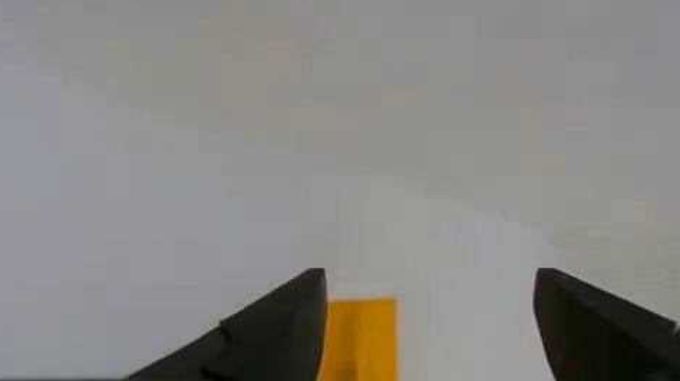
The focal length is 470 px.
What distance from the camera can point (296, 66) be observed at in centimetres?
27.0

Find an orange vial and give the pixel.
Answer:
(352,368)

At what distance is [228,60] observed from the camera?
0.260m

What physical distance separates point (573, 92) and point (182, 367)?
324 millimetres

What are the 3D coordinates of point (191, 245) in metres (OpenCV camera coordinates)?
(-0.071, 0.027, 0.232)

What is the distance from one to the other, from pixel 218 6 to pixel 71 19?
0.234 feet

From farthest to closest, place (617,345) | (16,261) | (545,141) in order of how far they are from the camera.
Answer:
(545,141) → (16,261) → (617,345)

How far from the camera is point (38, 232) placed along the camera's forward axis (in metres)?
0.218

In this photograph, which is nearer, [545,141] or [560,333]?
[560,333]

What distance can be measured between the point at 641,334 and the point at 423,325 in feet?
0.632

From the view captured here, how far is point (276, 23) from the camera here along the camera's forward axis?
273 millimetres

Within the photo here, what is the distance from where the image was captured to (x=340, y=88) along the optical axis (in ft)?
0.898

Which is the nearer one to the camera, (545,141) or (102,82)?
(102,82)

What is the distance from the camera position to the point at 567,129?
1.004 ft

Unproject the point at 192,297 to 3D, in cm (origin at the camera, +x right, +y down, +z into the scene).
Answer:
(-6.9, 5.1, 22.7)

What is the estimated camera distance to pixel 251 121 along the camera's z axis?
0.256 m

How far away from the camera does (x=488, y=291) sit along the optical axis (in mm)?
264
